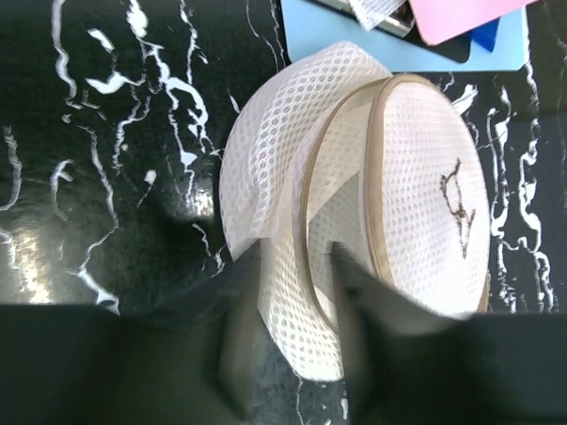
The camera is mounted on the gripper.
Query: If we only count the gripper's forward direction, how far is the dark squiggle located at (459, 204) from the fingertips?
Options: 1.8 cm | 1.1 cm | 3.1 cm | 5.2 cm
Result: 5.2 cm
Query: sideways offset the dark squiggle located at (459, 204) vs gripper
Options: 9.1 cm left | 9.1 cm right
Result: 9.1 cm right
